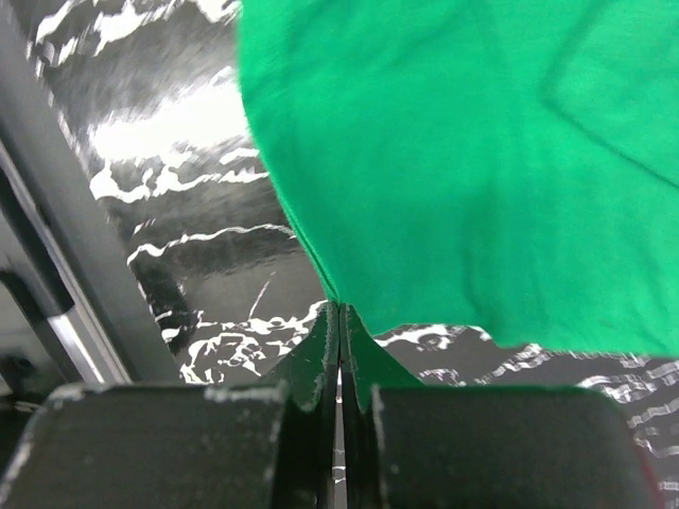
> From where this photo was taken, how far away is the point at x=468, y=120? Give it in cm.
roughly 19.2 cm
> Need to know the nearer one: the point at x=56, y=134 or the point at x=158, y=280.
the point at x=56, y=134
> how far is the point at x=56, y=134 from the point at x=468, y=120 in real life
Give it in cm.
roughly 18.7 cm
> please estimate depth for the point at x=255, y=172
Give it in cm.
roughly 19.5 cm
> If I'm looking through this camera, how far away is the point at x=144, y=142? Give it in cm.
roughly 18.6 cm
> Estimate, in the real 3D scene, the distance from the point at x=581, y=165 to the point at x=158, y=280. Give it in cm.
roughly 22.2 cm
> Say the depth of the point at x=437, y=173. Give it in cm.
roughly 20.1 cm
